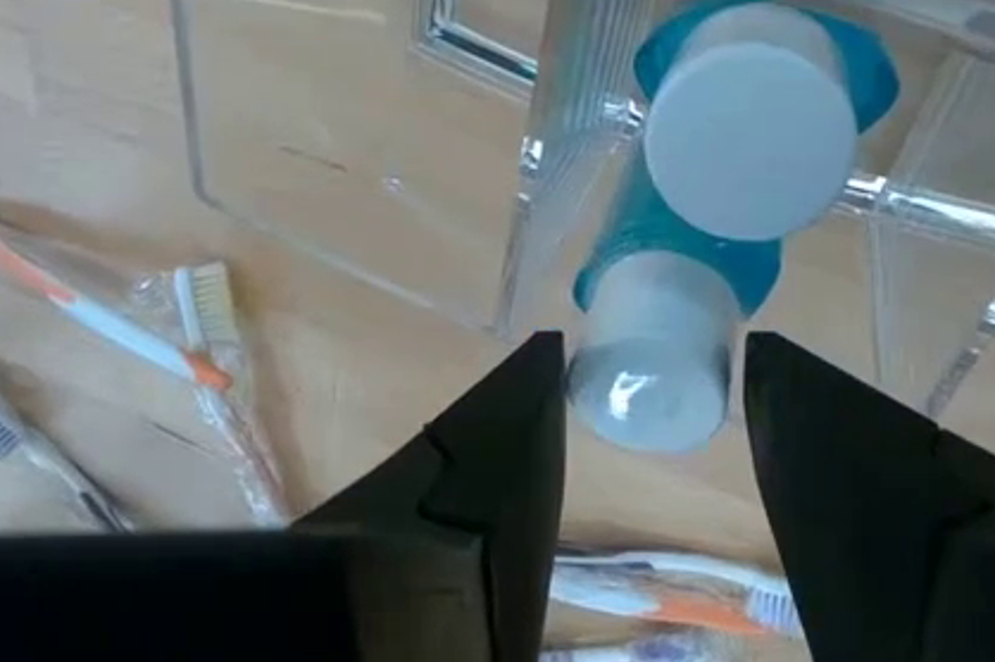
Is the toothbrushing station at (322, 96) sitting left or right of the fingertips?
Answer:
left
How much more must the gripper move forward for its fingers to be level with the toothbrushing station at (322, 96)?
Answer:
113 mm
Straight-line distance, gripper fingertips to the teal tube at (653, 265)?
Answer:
16 mm
